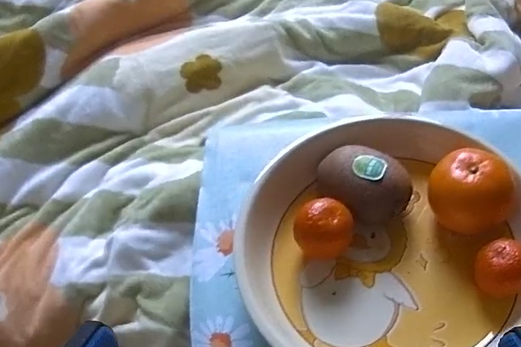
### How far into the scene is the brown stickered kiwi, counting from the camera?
Its depth is about 27.9 cm.

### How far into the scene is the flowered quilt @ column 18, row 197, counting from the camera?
Its depth is about 57.2 cm.

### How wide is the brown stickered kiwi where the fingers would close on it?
That'd be about 4.2 cm.

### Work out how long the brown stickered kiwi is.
It's 6.1 cm long.

